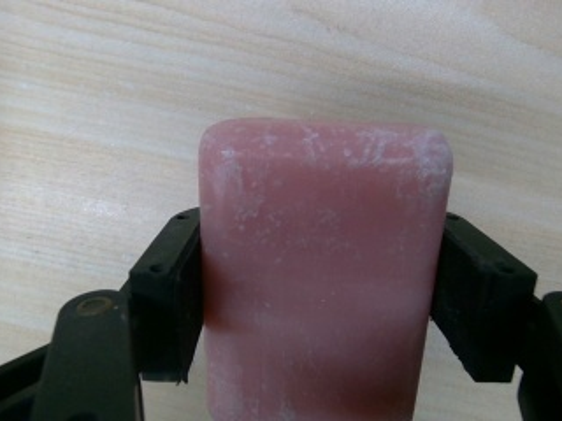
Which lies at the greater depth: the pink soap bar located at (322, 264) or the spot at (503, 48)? The spot at (503, 48) is more distant.
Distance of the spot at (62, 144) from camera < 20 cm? yes
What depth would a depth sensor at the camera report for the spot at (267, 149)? 7.3 cm or so.
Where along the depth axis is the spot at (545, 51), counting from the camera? It's 11.5 cm away.
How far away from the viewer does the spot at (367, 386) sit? Looks like 8.4 cm.
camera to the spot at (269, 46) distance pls It's roughly 12.2 cm from the lens.
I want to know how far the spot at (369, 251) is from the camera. Roughly 7.7 cm from the viewpoint.
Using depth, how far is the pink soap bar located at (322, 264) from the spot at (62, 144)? ~11.1 cm
